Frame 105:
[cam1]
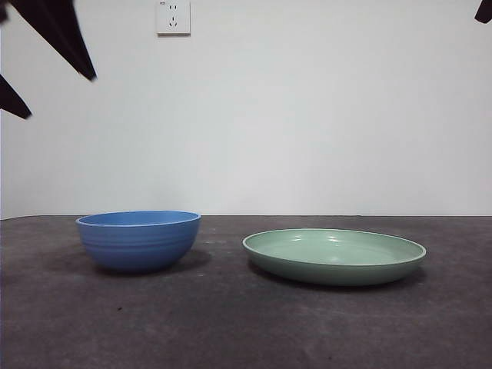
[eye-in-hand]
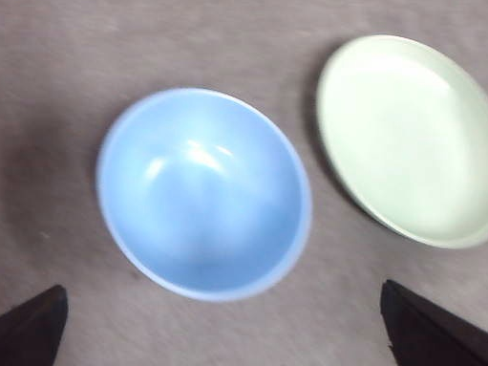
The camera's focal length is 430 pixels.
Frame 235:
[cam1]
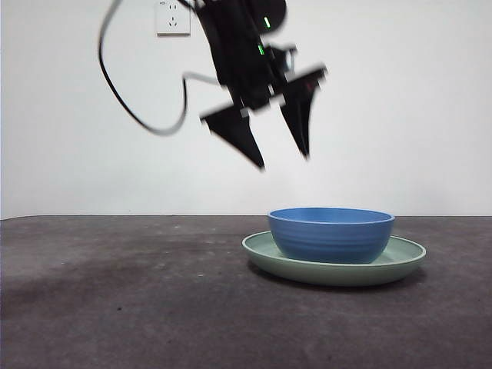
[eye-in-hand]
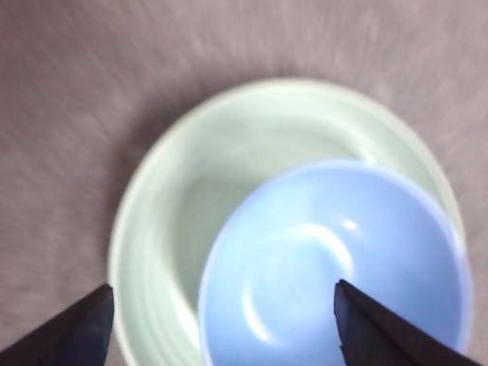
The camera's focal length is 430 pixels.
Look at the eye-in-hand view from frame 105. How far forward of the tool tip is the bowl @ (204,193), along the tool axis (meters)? 0.189m
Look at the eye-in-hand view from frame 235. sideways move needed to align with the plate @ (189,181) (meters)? Left: 0.021m
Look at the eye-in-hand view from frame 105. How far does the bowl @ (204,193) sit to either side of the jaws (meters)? Left: 0.016m
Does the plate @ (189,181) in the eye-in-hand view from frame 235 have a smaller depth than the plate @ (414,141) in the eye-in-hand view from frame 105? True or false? True
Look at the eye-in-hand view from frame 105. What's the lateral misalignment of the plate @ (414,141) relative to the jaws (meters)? Right: 0.174m
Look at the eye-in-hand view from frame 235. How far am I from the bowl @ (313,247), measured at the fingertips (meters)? 0.140m
